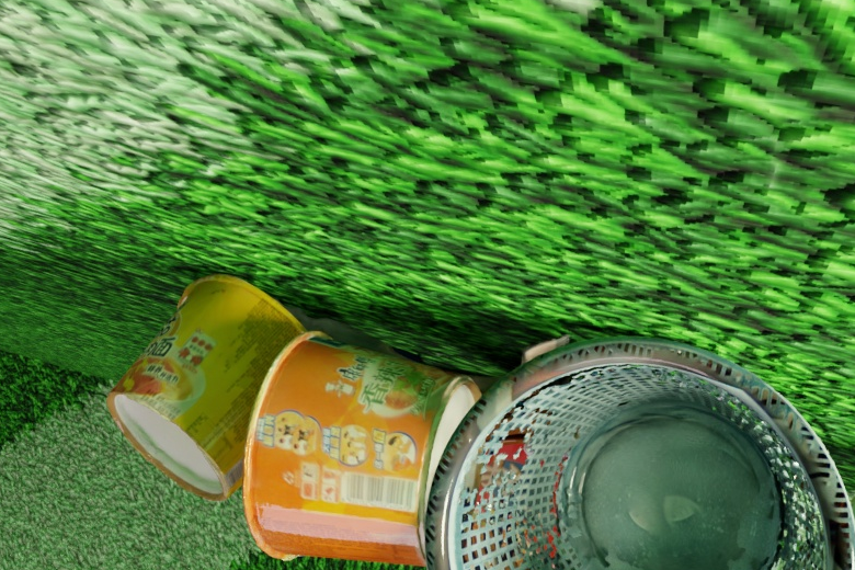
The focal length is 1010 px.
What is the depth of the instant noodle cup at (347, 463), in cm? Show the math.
Opposite edges: (350, 344), (285, 558)
Physical size ≈ 14.2 cm
Size in the image = √((350 − 285)² + (558 − 344)²) = 224 px
Depth = focal length × physical size ÷ size in the image = 1010 × 14.2 ÷ 224 = 64.0 cm
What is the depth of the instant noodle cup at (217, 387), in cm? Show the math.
Opposite edges: (278, 301), (156, 466)
Physical size ≈ 14.5 cm
Size in the image = √((278 − 156)² + (466 − 301)²) = 205 px
Depth = focal length × physical size ÷ size in the image = 1010 × 14.5 ÷ 205 = 71.4 cm
